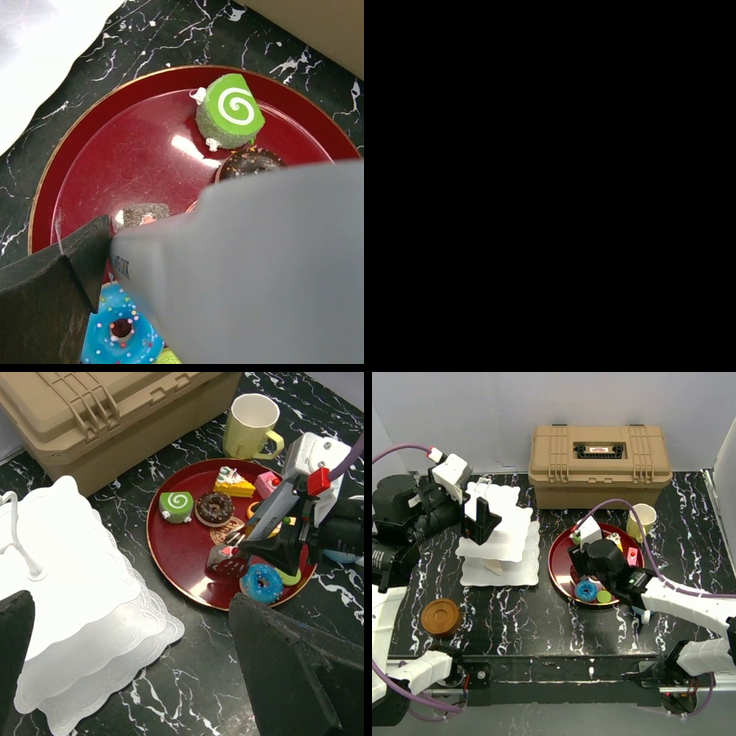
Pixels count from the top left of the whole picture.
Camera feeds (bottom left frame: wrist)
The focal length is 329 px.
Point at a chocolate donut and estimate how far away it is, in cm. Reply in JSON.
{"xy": [215, 508], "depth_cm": 59.0}
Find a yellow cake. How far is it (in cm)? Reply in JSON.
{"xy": [233, 485], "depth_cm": 59.6}
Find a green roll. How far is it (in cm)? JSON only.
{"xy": [176, 505], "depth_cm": 58.2}
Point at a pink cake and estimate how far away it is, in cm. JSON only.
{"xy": [267, 482], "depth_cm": 59.3}
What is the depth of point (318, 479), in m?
0.27
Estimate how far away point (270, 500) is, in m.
0.37
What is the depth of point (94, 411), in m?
0.46
